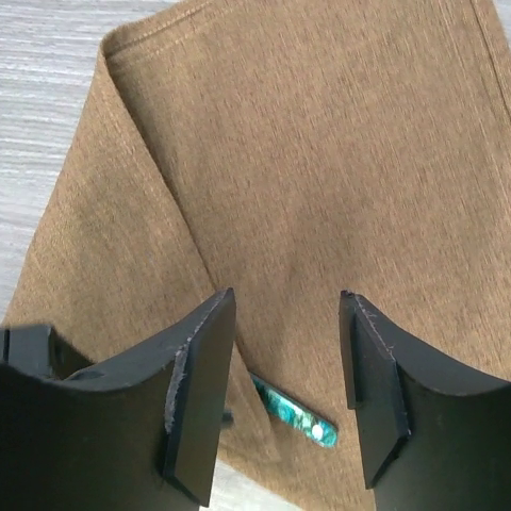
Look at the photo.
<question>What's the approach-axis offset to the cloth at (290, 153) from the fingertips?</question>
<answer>Approximately 11.4 centimeters</answer>
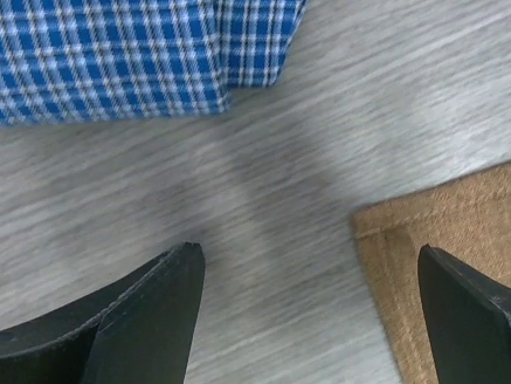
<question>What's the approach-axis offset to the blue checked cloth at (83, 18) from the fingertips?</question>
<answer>Approximately 2.6 centimeters</answer>
